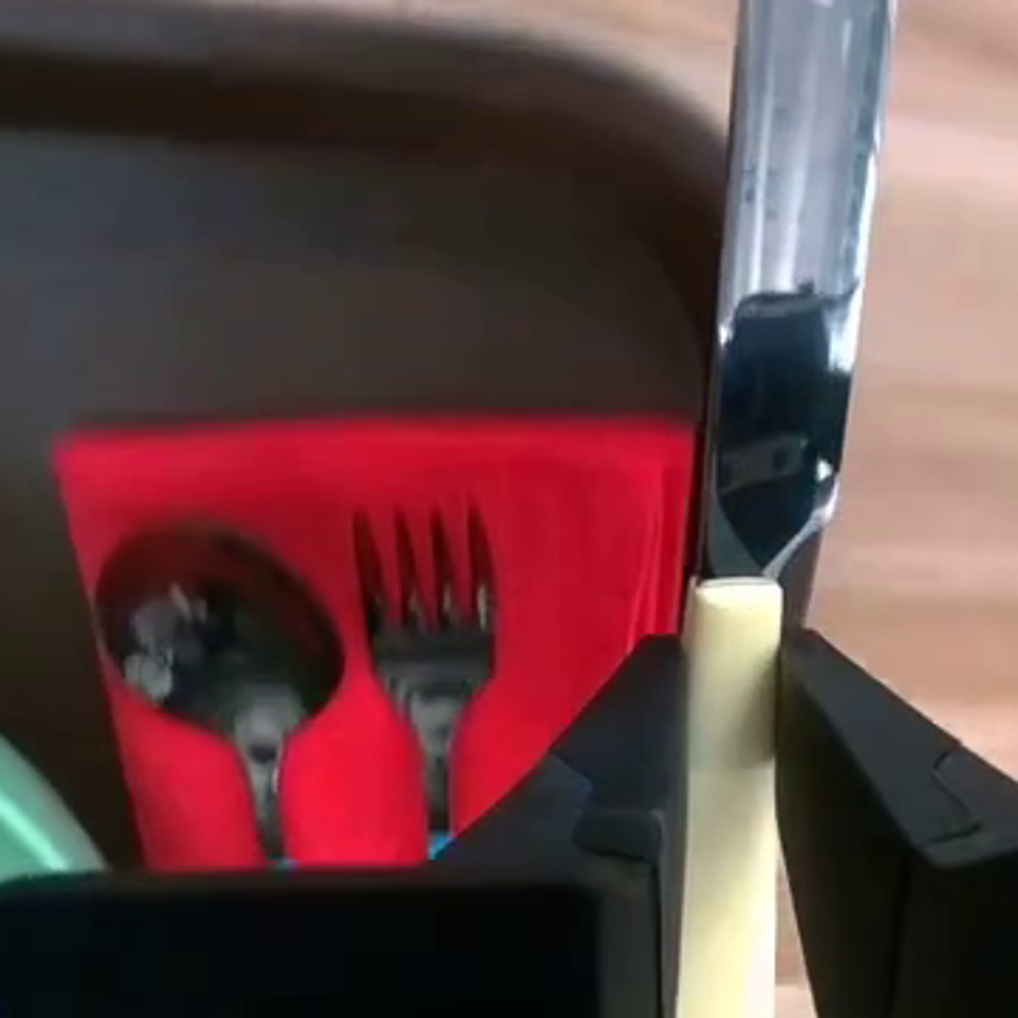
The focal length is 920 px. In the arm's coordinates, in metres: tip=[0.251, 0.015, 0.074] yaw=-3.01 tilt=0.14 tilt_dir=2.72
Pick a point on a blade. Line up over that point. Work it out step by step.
Blade: pixel (807, 114)
Where the gripper would land: (638, 435)
Error right in the picture: about 0.008 m
Error up in the picture: about 0.060 m
Picture right, in the arm's axes = (cos(yaw), sin(yaw)) = (cos(-3.01), sin(-3.01)) = (-0.991, -0.131)
Picture up, in the arm's axes = (-sin(yaw), cos(yaw)) = (0.131, -0.991)
Move = error right * picture right + error up * picture up = 0.008 * (-0.991, -0.131) + 0.060 * (0.131, -0.991) = (0.000, -0.061) m
Target = tip + move = (0.251, 0.015) + (0.000, -0.061) = (0.251, -0.046) m
Length of the move = sqrt(0.000^2 + (-0.061)^2) = 0.061 m
Lined up before moving (within 0.02 m)? 0.061 >= 0.02, so no
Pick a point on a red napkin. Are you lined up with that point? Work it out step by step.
Red napkin: pixel (575, 484)
Where the gripper would land: (638, 435)
Error right in the picture: about -0.013 m
Error up in the picture: about -0.007 m
Picture right, in the arm's axes = (cos(yaw), sin(yaw)) = (cos(-3.01), sin(-3.01)) = (-0.991, -0.131)
Picture up, in the arm's axes = (-sin(yaw), cos(yaw)) = (0.131, -0.991)
Move = error right * picture right + error up * picture up = -0.013 * (-0.991, -0.131) + (-0.007) * (0.131, -0.991) = (0.012, 0.009) m
Target = tip + move = (0.251, 0.015) + (0.012, 0.009) = (0.263, 0.024) m
Length of the move = sqrt(0.012^2 + 0.009^2) = 0.015 m
Lined up (within 0.02 m)? 0.015 < 0.02, so yes
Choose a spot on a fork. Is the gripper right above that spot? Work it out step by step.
Fork: pixel (431, 634)
Where the gripper would land: (638, 435)
Error right in the picture: about -0.043 m
Error up in the picture: about -0.039 m
Picture right, in the arm's axes = (cos(yaw), sin(yaw)) = (cos(-3.01), sin(-3.01)) = (-0.991, -0.131)
Picture up, in the arm's axes = (-sin(yaw), cos(yaw)) = (0.131, -0.991)
Move = error right * picture right + error up * picture up = -0.043 * (-0.991, -0.131) + (-0.039) * (0.131, -0.991) = (0.038, 0.044) m
Target = tip + move = (0.251, 0.015) + (0.038, 0.044) = (0.289, 0.059) m
Length of the move = sqrt(0.038^2 + 0.044^2) = 0.058 m
Lined up (within 0.02 m)? 0.058 >= 0.02, so no
